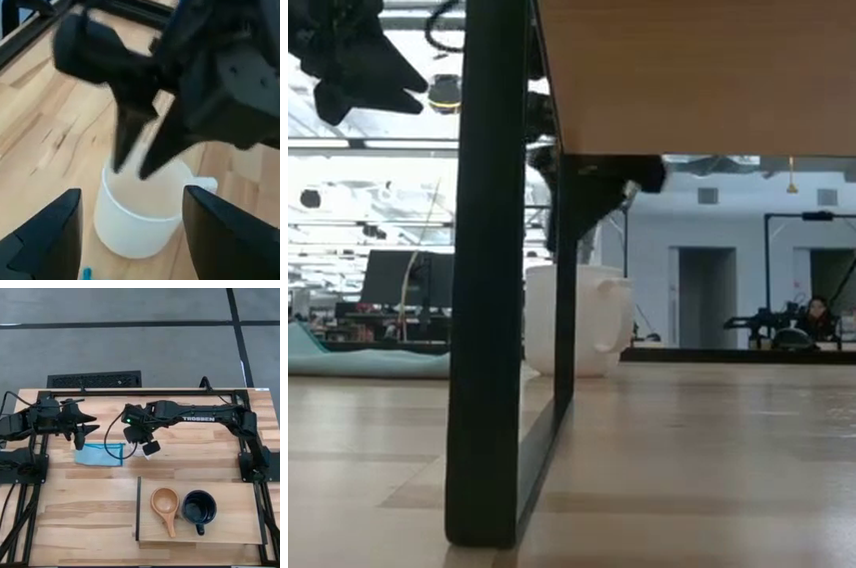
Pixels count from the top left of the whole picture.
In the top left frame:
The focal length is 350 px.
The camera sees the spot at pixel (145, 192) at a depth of 38 cm.
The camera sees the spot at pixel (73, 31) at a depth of 21 cm.
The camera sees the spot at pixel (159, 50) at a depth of 24 cm.
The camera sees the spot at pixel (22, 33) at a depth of 58 cm.
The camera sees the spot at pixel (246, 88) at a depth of 19 cm.
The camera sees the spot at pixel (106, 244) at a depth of 36 cm.
